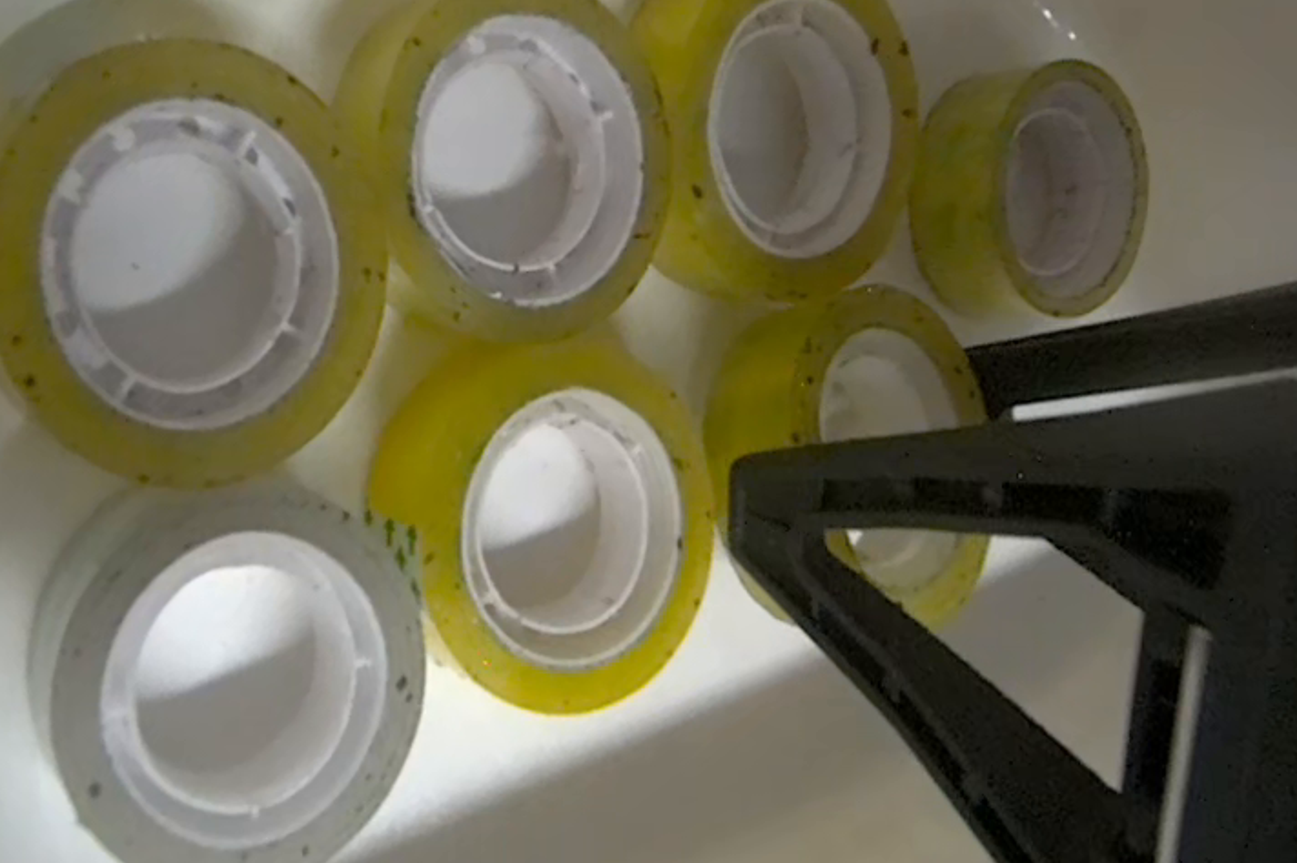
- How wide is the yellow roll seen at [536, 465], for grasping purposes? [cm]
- ~4.3cm
